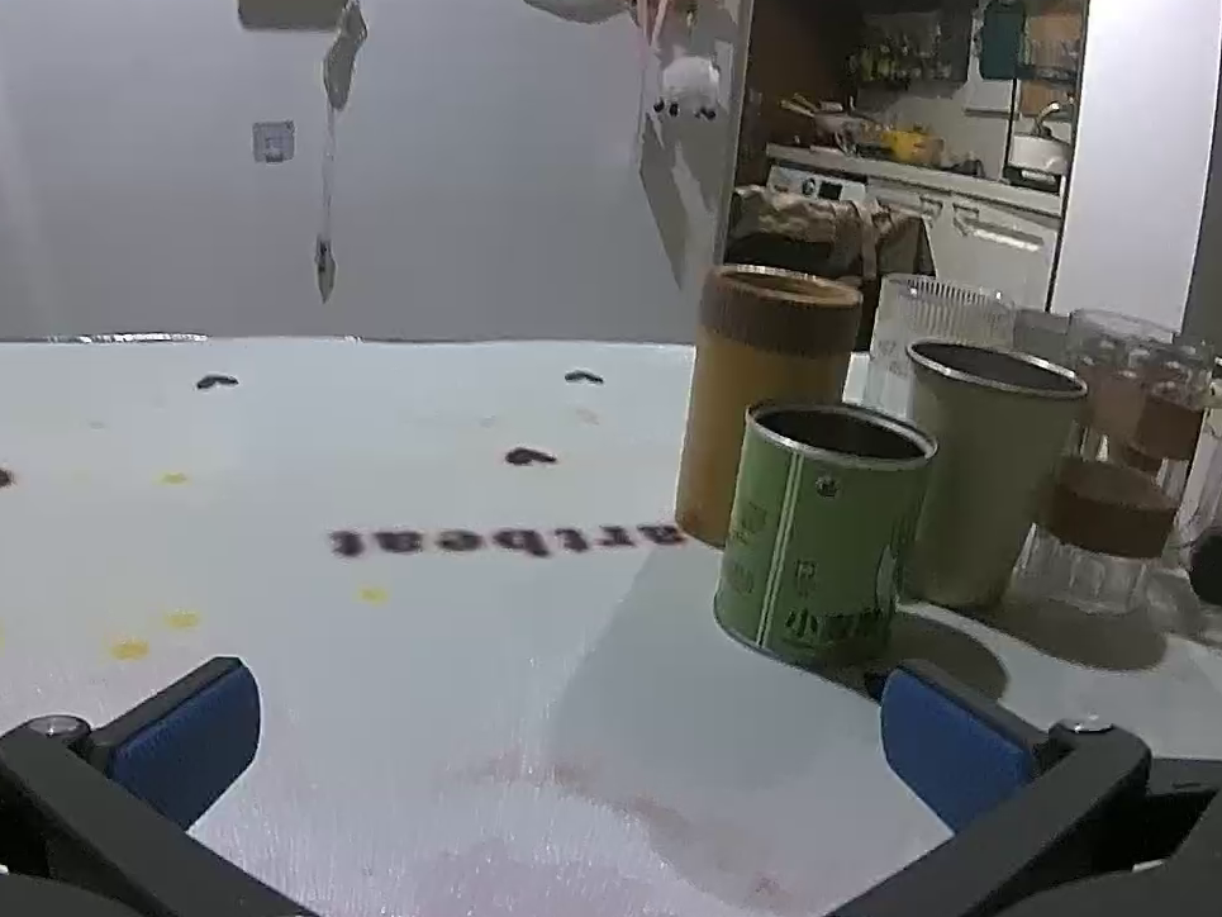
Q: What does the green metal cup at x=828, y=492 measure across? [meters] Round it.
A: 0.07
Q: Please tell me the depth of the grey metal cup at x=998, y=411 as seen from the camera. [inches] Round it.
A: 13
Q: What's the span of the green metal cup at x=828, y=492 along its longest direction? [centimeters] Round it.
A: 10
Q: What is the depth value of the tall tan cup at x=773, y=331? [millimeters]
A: 381
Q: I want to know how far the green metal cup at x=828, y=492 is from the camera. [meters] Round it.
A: 0.31
